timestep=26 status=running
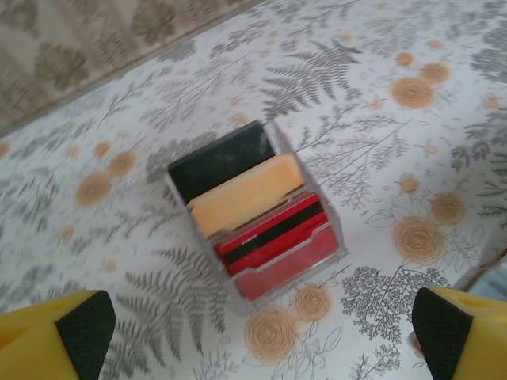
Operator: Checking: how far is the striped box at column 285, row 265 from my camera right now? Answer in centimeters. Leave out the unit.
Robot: 23.8
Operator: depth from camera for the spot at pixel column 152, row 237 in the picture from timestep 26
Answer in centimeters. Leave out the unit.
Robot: 29.7
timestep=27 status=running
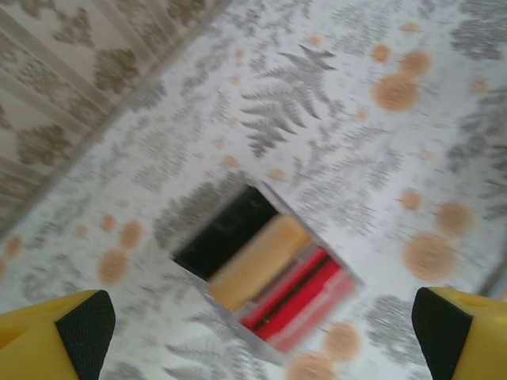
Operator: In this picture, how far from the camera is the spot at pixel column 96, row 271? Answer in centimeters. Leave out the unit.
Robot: 35.3
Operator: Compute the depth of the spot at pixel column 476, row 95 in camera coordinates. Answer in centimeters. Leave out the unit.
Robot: 30.3
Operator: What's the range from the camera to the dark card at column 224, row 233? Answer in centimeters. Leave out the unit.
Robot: 25.5
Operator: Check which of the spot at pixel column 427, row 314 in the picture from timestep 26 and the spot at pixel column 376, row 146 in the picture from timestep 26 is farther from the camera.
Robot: spot at pixel column 376, row 146 in the picture from timestep 26
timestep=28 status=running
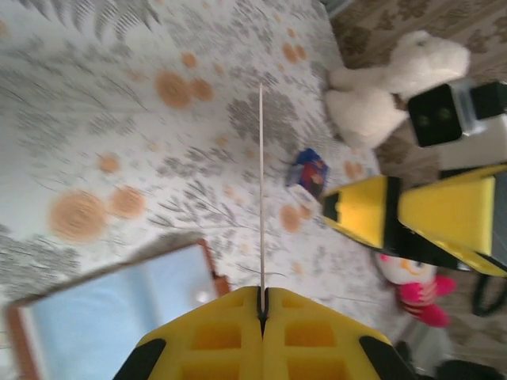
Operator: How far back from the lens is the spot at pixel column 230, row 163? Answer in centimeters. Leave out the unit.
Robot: 37.6
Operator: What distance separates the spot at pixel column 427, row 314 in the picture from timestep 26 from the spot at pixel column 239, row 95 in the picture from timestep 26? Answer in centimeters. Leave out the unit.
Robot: 33.3
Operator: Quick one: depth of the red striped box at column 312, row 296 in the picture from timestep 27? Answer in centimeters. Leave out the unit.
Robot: 25.0
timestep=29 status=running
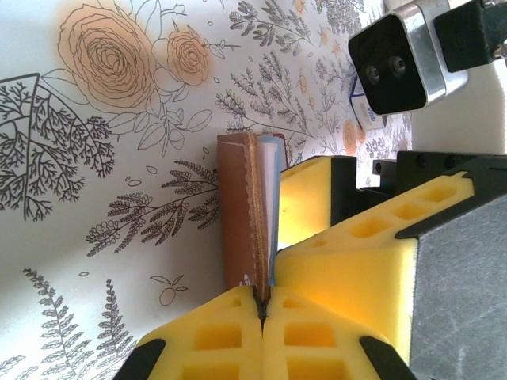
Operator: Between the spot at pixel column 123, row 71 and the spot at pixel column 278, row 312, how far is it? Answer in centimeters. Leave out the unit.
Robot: 11.1
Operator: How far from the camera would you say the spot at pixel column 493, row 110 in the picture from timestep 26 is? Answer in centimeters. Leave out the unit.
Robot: 31.5
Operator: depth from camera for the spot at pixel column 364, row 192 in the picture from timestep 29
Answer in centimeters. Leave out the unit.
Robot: 18.4
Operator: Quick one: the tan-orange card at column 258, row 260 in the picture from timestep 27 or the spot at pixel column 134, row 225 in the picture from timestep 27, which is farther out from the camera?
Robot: spot at pixel column 134, row 225 in the picture from timestep 27
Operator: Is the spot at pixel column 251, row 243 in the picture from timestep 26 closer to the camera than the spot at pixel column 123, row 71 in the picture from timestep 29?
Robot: Nope
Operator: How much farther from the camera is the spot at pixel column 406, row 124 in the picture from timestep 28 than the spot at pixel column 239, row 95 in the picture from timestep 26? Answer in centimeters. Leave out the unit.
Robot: 30.0
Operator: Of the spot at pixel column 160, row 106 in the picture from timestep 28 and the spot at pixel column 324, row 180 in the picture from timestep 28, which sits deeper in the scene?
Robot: spot at pixel column 324, row 180 in the picture from timestep 28
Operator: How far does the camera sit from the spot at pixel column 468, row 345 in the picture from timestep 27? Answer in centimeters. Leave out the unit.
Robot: 6.9
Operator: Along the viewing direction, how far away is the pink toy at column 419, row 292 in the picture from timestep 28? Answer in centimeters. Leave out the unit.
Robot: 51.9
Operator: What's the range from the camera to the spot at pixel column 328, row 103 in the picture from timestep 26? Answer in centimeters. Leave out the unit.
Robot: 34.9
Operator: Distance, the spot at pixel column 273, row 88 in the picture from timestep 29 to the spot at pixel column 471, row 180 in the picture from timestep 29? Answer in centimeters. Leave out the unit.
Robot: 15.0
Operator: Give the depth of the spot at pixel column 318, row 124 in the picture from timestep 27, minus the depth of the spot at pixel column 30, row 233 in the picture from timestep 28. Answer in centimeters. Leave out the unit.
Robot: 11.8
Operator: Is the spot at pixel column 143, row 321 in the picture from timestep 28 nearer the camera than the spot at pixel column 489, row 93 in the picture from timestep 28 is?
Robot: Nope
